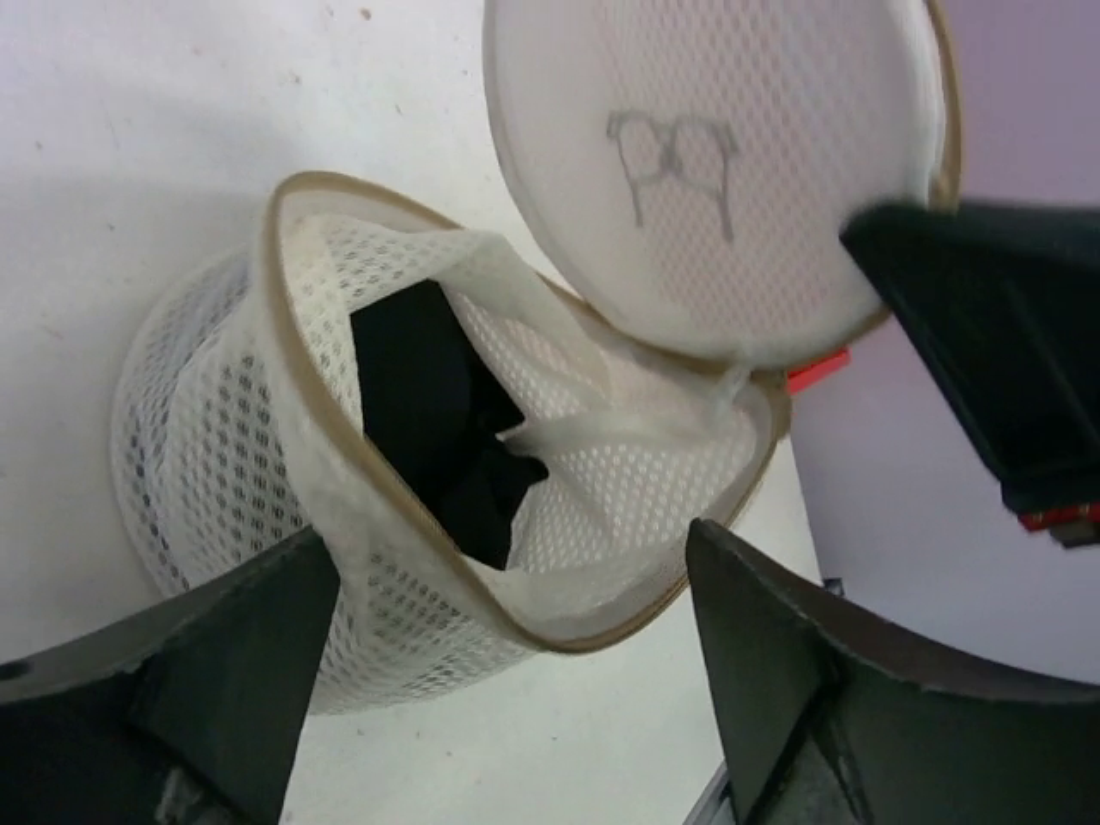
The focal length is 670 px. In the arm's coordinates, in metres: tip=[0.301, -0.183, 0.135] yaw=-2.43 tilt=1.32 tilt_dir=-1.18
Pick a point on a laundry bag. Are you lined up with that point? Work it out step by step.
Laundry bag: at (693, 146)
Going straight down, the gripper lands at: (230, 565)
Offset right in the picture ≈ 0.036 m
Offset up in the picture ≈ 0.112 m
Picture right, in the arm's axes = (cos(yaw), sin(yaw)) = (cos(-2.43), sin(-2.43)) = (-0.757, -0.653)
Picture up, in the arm's axes = (-sin(yaw), cos(yaw)) = (0.653, -0.757)
Move = offset right · picture right + offset up · picture up = 0.036 · (-0.757, -0.653) + 0.112 · (0.653, -0.757) = (0.046, -0.108) m
Target = tip + move = (0.301, -0.183) + (0.046, -0.108) = (0.347, -0.291) m
Distance to move = √(0.046² + (-0.108)²) = 0.117 m
Lined up (within 0.02 m)? 0.117 ≥ 0.02, so no
